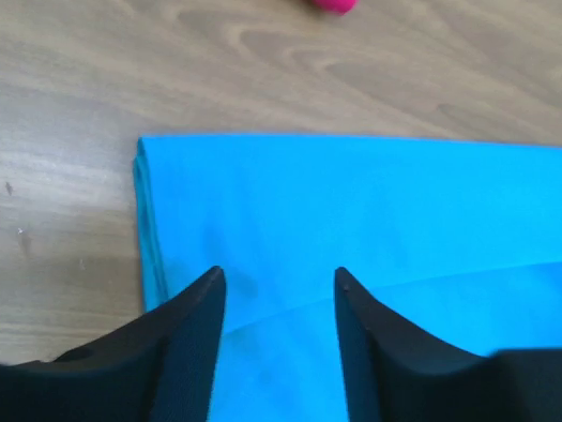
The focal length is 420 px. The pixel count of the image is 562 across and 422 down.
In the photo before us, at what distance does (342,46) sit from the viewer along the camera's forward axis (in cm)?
27.2

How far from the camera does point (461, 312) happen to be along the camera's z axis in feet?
1.011

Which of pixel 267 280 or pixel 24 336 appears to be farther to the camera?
pixel 267 280

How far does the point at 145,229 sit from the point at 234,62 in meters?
0.107

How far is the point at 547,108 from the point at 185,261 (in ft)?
1.094

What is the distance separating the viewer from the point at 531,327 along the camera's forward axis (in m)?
0.345

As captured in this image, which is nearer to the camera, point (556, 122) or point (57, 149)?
point (57, 149)

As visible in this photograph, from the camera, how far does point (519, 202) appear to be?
1.101 ft

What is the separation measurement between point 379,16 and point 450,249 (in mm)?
171

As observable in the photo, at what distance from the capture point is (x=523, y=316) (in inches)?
13.40

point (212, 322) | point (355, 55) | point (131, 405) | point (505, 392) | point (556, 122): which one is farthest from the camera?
point (556, 122)

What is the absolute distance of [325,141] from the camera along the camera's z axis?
261 mm

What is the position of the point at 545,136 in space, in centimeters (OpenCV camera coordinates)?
(22.9, -6.5, 35.5)

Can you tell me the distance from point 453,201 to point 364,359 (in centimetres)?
25.1

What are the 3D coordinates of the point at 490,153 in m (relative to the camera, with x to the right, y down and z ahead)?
(0.164, -0.045, 0.322)

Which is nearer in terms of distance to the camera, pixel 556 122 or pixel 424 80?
pixel 424 80

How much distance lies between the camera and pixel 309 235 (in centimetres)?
25.3

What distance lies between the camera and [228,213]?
0.232 m

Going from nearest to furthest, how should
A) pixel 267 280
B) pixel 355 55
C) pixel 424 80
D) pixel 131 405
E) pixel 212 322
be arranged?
pixel 131 405
pixel 212 322
pixel 267 280
pixel 355 55
pixel 424 80

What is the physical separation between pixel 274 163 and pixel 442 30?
17.4 centimetres

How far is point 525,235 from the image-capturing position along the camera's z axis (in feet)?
1.110

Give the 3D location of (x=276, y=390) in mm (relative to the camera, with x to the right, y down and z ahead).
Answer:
(-3, 108, 249)

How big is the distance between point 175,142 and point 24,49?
0.079 metres
